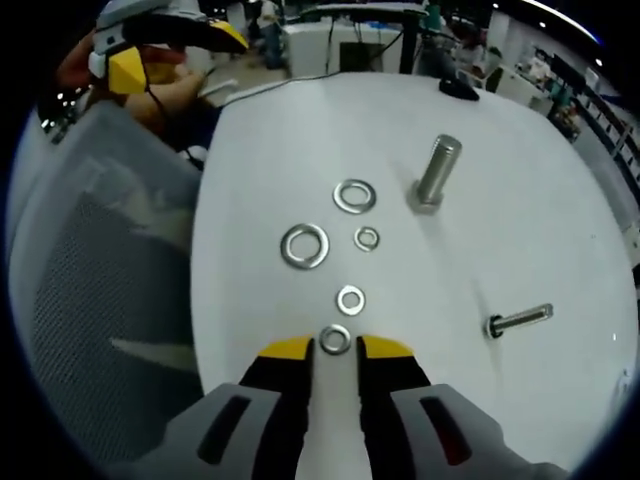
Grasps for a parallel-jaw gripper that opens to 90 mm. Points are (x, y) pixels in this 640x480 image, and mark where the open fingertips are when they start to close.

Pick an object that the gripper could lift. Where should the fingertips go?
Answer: [[403, 156], [469, 191]]

